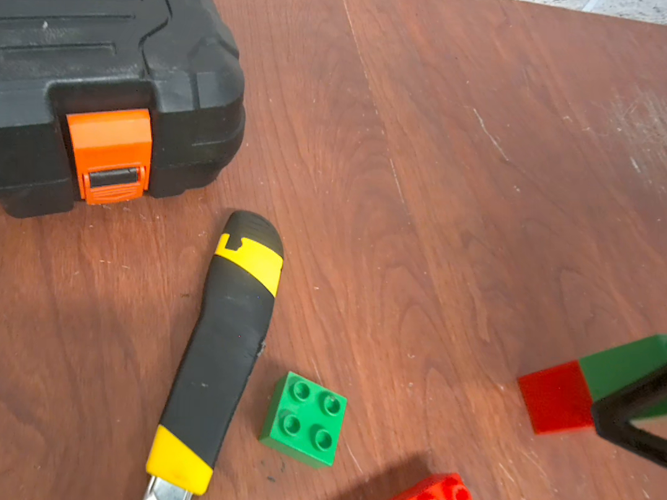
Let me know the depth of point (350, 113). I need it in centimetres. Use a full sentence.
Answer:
The camera is separated from point (350, 113) by 33.7 centimetres.
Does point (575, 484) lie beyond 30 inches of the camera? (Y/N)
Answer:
N
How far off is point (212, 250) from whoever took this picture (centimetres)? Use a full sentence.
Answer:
The distance between the lens and point (212, 250) is 23.4 centimetres.
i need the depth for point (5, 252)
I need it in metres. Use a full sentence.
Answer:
The estimated depth of point (5, 252) from the camera is 0.182 metres.
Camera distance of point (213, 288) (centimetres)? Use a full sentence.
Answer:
Looking through the camera, point (213, 288) is about 20.8 centimetres away.
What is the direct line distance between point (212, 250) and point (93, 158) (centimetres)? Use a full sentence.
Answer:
Between point (212, 250) and point (93, 158), the distance is 8.2 centimetres.
